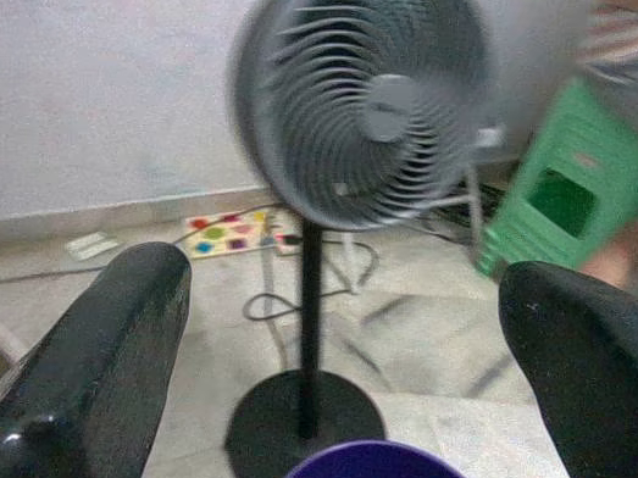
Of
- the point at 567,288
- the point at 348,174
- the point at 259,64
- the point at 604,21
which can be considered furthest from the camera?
the point at 604,21

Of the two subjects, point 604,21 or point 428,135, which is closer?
point 428,135

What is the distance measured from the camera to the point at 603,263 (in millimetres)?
966

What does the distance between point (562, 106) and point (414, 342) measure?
23.28 inches

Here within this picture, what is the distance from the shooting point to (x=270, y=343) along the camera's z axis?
3.615ft

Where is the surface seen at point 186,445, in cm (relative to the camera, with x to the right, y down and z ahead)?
(-24.3, 37.7, 90.1)

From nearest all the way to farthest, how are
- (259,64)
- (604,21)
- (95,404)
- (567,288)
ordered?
(95,404), (567,288), (259,64), (604,21)

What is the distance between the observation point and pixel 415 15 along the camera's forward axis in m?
0.451

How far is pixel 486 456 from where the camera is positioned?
0.893 metres

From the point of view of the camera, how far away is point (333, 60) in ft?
1.434

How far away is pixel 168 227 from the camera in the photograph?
141.5 centimetres

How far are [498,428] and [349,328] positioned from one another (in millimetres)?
366

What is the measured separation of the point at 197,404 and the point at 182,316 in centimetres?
94.5

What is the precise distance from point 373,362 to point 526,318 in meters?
0.997

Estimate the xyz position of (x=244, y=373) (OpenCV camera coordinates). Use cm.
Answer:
(-15.6, 28.1, 103.0)

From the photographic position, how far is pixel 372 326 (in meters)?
1.142

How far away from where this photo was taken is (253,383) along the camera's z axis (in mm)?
1011

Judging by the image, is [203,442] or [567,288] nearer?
[567,288]

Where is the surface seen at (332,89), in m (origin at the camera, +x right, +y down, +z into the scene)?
(0.012, -0.135, 0.450)

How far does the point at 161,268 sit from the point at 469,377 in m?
1.045

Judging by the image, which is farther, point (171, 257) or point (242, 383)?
point (242, 383)

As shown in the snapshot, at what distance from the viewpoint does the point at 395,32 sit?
450mm

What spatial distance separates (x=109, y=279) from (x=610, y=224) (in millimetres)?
1076
